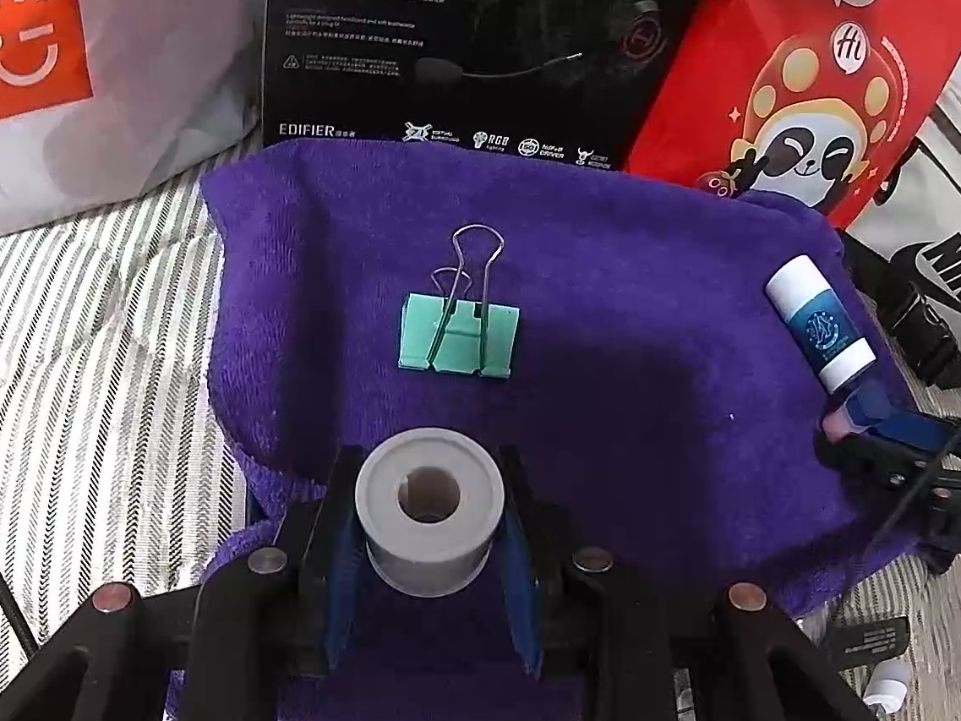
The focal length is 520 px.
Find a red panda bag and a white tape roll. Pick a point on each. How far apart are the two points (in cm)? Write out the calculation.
Red panda bag: pixel (841, 83), depth ≈ 21.1 cm
White tape roll: pixel (428, 491), depth ≈ 10.2 cm
Offset in the image plane ≈ 30.9 cm
Depth offset = 21.1 - 10.2 = 10.9 cm
Straight-line distance = √(offset in the image plane² + depth offset²) = √(30.9² + 10.9²) = 32.8 cm
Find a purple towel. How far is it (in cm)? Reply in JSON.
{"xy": [657, 404], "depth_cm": 20.1}
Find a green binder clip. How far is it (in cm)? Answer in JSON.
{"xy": [446, 331], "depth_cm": 18.5}
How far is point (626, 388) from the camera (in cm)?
20.2
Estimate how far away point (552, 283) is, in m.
0.230
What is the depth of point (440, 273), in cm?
22.0
